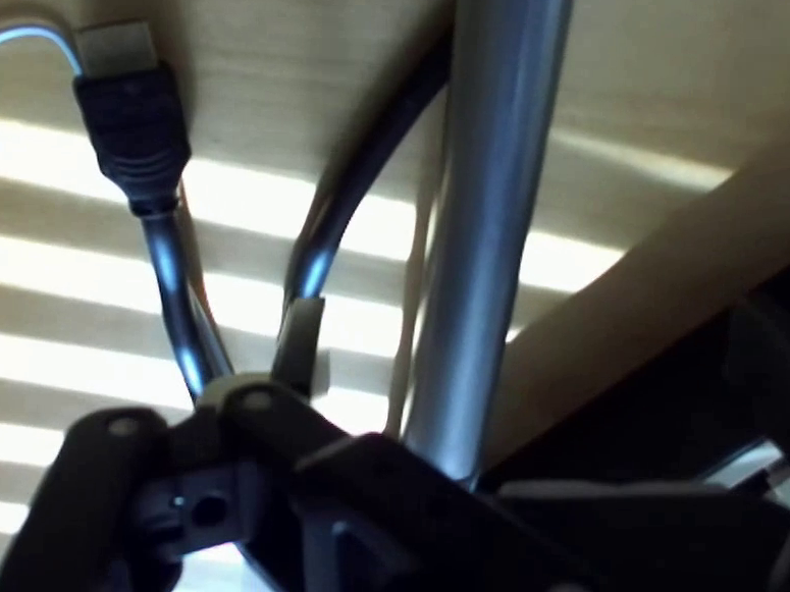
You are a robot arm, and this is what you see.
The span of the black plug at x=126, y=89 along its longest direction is 41 mm.
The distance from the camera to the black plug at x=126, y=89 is 150 mm.
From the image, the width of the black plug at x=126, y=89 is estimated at 20 mm.
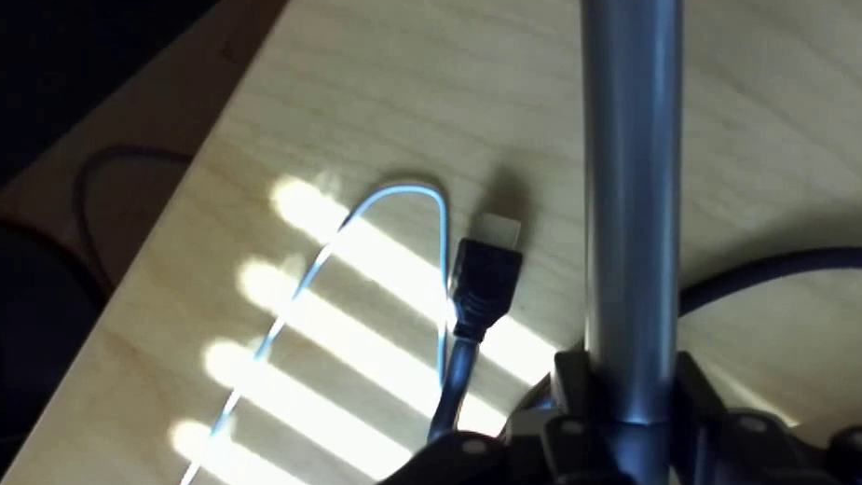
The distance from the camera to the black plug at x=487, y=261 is 216 mm.
